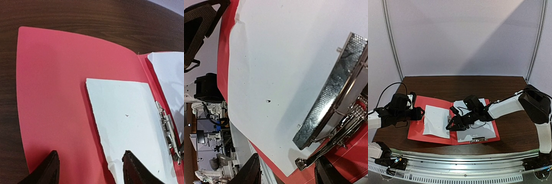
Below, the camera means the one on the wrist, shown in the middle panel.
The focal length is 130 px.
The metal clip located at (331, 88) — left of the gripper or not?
no
